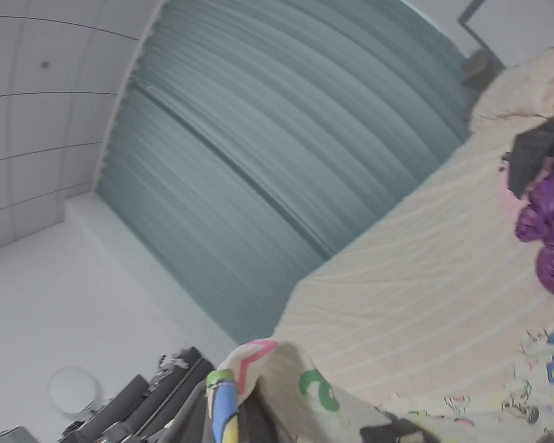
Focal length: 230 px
Compute the depth of the point at (306, 283) in camera coordinates. [meters]
roughly 1.53m
What's the camera depth reading for the point at (127, 174)? [meters]
roughly 2.29m
Which one's further back, the point at (221, 296) or the point at (287, 216)?
the point at (221, 296)
The point at (127, 174) is how far from the point at (306, 283)? [meters]
roughly 2.24m
Let me know the depth of the point at (146, 344). [meters]
roughly 2.04m
I'm wondering how far the point at (150, 249) is from the point at (146, 344). [meters]
roughly 1.13m
